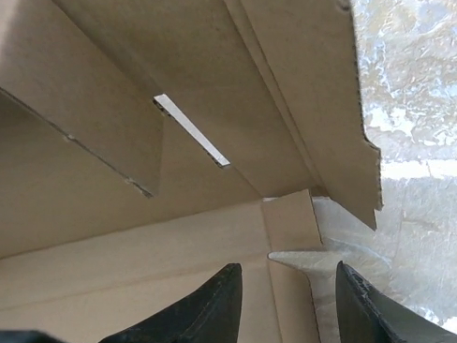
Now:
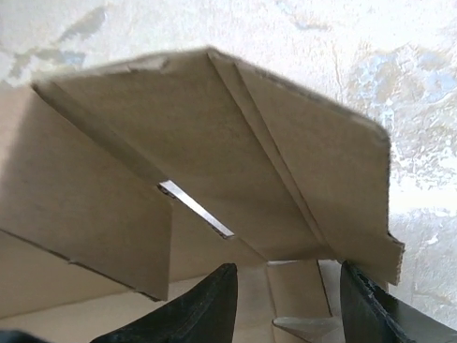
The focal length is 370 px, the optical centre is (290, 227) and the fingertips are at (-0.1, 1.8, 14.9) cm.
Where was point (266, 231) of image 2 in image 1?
[259, 156]
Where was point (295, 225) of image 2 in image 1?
[286, 152]
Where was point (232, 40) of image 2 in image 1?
out of view
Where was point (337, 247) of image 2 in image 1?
[326, 176]
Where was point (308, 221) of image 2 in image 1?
[298, 144]
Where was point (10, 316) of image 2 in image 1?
[15, 254]
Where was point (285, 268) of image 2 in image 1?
[280, 204]
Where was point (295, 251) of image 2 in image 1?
[288, 184]
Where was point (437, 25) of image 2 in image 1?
out of view
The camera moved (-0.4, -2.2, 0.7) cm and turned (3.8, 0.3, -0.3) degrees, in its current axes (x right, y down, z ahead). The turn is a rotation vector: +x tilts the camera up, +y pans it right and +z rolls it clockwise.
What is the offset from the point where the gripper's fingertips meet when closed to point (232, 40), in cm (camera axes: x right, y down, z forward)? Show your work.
In image 1: out of view, so can't triangulate
Estimated depth ≈ 19.4 cm
Right of the camera = (x − centre x) × depth / focal length = (232 − 290) × 19.4 / 370 = -3.0 cm
Down from the camera = (y − centre y) × depth / focal length = (40 − 227) × 19.4 / 370 = -9.8 cm
From the fingertips = (right, down, depth) − fingertips = (-3.0, -9.8, 19.4) − (-0.1, 1.8, 14.9) = (-2.9, -11.6, 4.5) cm
Is that point where the fingertips would close? no
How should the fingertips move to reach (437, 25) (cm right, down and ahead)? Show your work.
In image 1: out of view, so can't triangulate
Estimated depth ≈ 17.6 cm
Right of the camera = (x − centre x) × depth / focal length = (437 − 290) × 17.6 / 370 = 7.0 cm
Down from the camera = (y − centre y) × depth / focal length = (25 − 227) × 17.6 / 370 = -9.6 cm
From the fingertips = (right, down, depth) − fingertips = (7.0, -9.6, 17.6) − (-0.1, 1.8, 14.9) = (7.1, -11.4, 2.7) cm
Is that point where the fingertips would close? no
